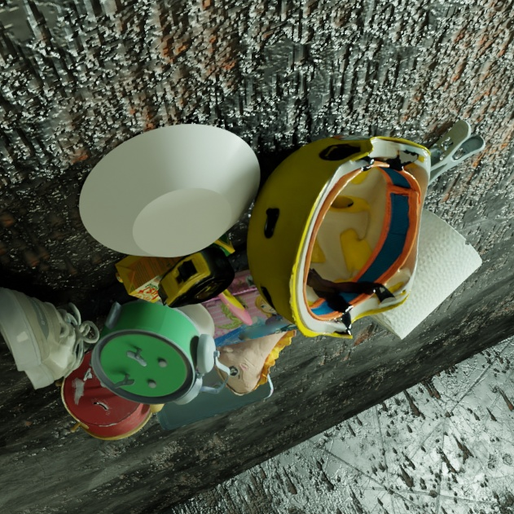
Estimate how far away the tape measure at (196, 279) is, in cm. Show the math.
Edge pixels: (159, 296), (231, 264)
Physical span ≈ 8.6 cm
Apparent span = √((231 − 159)² + (296 − 264)²) = 79 px
Focal length ≈ 750 px
Distance = focal length × physical span ÷ apparent span = 750 × 8.6 ÷ 79 = 81.6 cm
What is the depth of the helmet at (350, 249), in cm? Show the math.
Edge pixels: (338, 137), (338, 337)
Physical span ≈ 21.0 cm
Apparent span = 337 − 137 = 200 px
Distance = focal length × physical span ÷ apparent span = 750 × 21.0 ÷ 200 = 78.8 cm
